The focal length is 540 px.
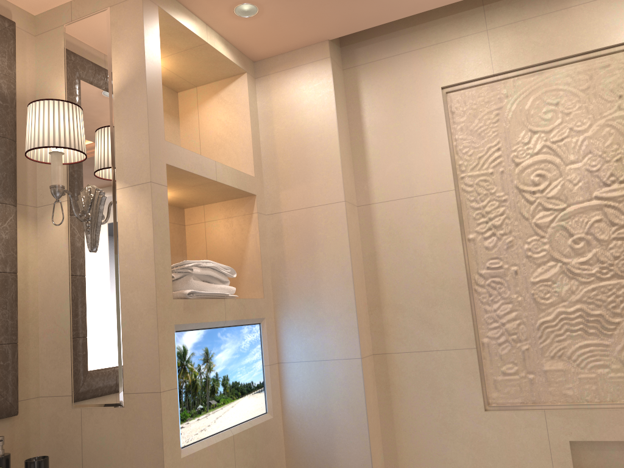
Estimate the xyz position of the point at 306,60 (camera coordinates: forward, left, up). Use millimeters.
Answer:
(2384, 26, 765)

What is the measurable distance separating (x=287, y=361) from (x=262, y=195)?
0.72 metres

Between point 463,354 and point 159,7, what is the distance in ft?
5.61

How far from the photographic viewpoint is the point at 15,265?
1728 mm

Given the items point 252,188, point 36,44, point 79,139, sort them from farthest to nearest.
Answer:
point 252,188 > point 36,44 > point 79,139

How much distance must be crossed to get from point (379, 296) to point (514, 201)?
26.2 inches

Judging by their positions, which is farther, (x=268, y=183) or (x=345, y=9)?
(x=268, y=183)

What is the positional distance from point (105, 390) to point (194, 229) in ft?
3.03

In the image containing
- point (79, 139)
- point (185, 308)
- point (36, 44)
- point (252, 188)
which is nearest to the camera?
point (79, 139)

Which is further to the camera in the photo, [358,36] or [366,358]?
[358,36]

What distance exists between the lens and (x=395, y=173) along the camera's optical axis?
7.62 feet

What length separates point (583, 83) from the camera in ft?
6.86

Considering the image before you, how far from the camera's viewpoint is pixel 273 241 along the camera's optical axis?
92.6 inches

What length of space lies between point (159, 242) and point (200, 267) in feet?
0.82

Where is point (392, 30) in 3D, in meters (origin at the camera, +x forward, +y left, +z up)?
(2.40, -0.36, 0.90)

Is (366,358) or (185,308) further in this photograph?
(366,358)

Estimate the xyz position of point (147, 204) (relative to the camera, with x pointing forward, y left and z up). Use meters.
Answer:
(1.68, 0.51, 0.09)

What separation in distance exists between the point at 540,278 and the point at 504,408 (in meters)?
0.52

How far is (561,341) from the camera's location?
203 centimetres

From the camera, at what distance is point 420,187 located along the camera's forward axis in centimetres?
227

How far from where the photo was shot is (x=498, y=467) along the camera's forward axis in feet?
6.70

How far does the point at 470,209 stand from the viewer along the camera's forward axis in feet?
7.25

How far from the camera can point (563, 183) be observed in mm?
2080
